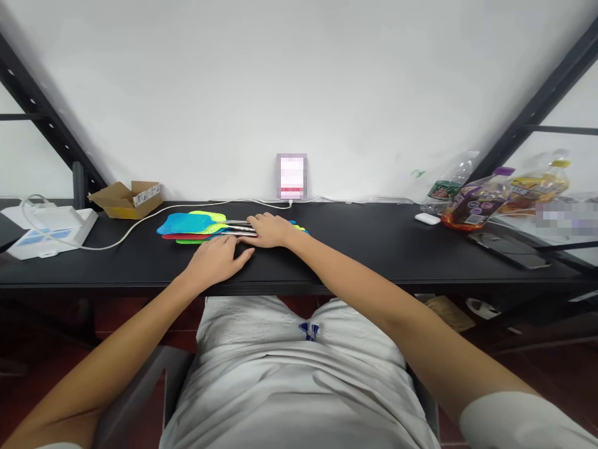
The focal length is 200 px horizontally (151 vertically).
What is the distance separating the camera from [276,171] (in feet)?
1.953

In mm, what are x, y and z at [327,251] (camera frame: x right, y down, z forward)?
(48, 62, 353)

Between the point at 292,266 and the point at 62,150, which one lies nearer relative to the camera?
the point at 292,266

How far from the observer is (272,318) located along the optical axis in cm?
43.4

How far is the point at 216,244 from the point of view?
0.355m

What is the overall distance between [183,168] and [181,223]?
0.934ft

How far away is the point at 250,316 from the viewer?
0.432 m

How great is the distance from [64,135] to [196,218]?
0.443 metres

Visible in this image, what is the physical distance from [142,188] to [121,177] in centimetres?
7.0

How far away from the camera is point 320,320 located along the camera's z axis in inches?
17.54

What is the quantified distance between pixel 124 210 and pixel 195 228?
23.3 cm

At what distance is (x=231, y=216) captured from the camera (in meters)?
0.624

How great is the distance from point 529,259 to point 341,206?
17.91 inches

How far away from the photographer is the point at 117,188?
1.711 ft

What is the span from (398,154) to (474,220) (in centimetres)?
30.8

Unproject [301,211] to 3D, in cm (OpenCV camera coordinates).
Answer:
(0.4, -5.9, 66.1)

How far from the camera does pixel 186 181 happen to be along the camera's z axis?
607mm

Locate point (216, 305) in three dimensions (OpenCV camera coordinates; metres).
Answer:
(-0.198, 0.256, 0.460)

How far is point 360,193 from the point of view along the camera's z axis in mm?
690
